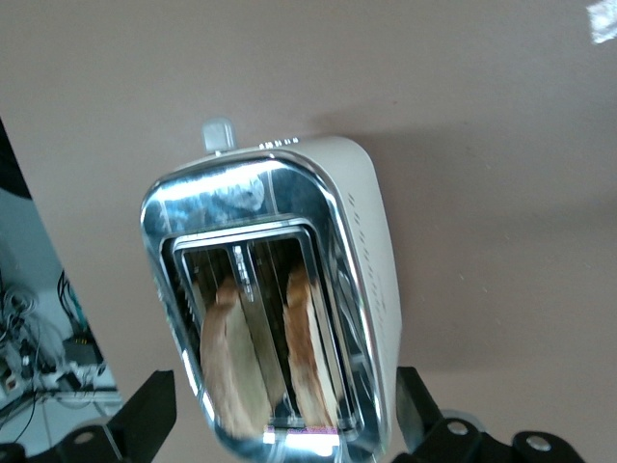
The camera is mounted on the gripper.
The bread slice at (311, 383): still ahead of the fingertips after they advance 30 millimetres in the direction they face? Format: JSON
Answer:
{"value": true}
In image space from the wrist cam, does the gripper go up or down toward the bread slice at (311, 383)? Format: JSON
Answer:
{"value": "down"}
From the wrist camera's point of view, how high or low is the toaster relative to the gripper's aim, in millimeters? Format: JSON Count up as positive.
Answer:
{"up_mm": 55}
